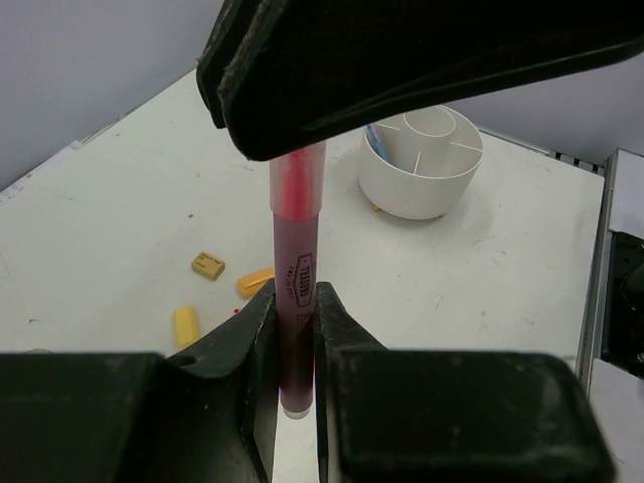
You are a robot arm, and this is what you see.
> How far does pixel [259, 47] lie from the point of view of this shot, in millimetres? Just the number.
67
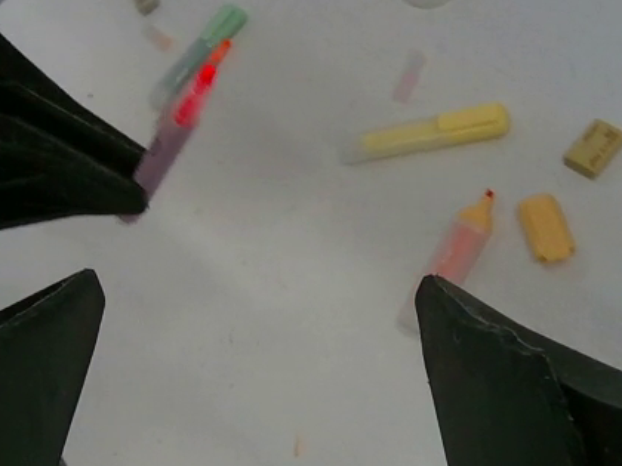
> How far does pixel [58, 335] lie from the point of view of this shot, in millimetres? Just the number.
120
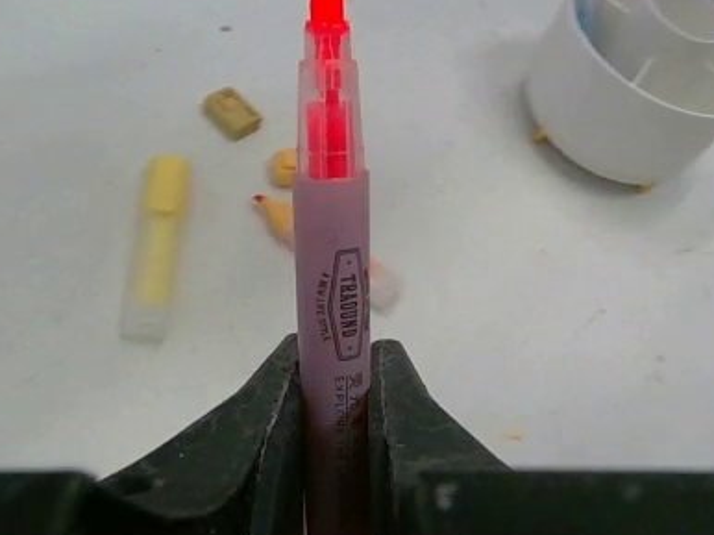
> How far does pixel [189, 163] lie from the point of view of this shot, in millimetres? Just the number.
453
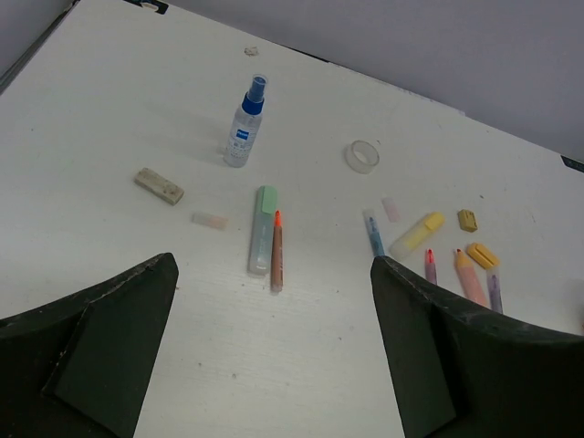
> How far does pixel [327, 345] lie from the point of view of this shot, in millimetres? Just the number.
389
